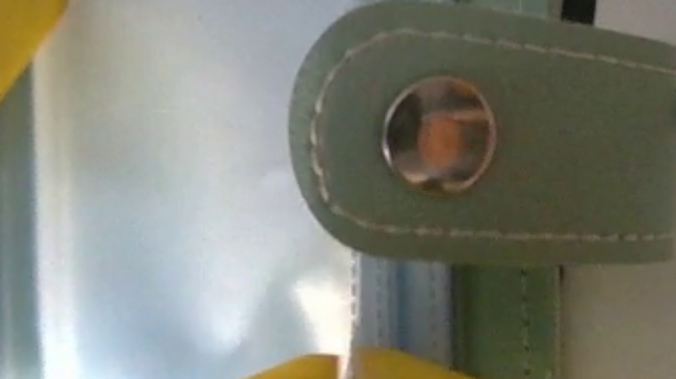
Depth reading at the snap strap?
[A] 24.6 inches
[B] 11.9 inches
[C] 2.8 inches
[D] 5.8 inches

C

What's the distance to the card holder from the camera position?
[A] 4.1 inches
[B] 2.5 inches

A

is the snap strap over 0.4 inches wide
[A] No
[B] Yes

B

